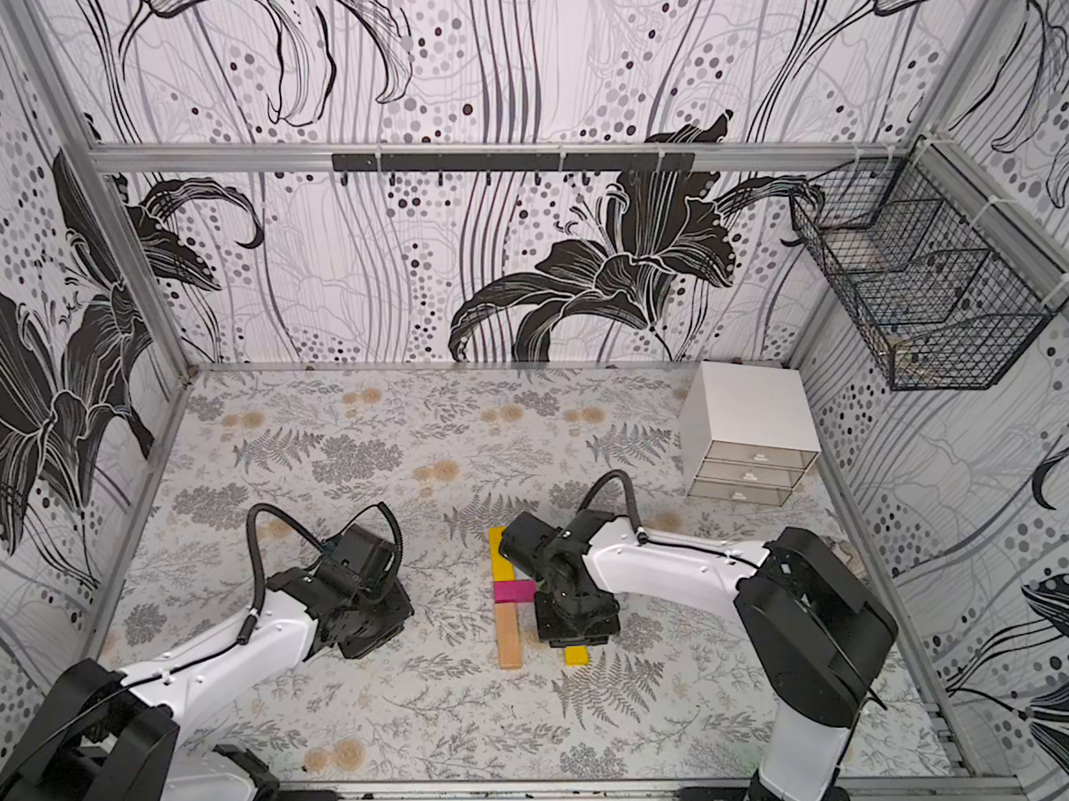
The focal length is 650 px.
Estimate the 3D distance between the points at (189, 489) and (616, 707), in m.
0.734
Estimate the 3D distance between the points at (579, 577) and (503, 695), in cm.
28.1
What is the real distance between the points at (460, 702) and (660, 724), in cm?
25.9
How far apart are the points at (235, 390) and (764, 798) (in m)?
1.016
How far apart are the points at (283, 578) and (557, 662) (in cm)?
42.8
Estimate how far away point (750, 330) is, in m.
1.224
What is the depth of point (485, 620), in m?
0.918
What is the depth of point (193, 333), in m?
1.213
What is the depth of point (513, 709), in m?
0.839
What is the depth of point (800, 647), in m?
0.472
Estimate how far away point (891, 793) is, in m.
0.785
